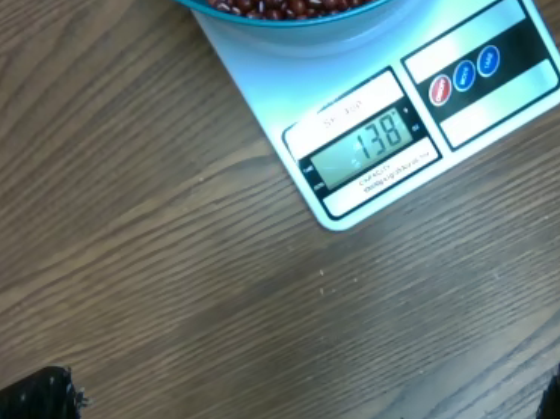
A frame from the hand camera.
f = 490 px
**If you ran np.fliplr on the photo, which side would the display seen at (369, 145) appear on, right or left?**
Left.

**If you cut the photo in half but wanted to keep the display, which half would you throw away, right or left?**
Left.

